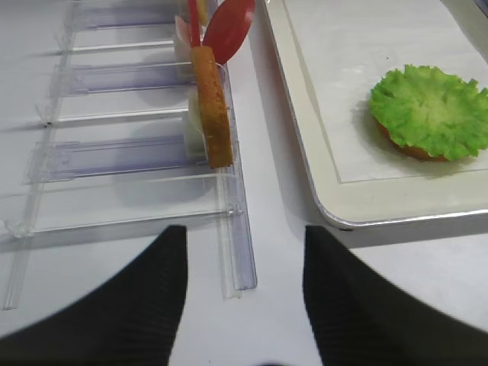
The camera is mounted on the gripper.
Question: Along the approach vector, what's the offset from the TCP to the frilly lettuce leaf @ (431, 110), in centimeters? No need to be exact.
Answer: 24

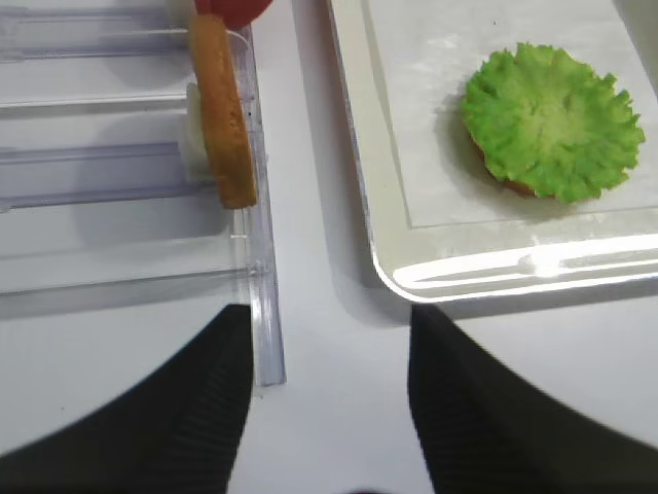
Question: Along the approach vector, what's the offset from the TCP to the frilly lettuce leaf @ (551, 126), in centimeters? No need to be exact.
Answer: 23

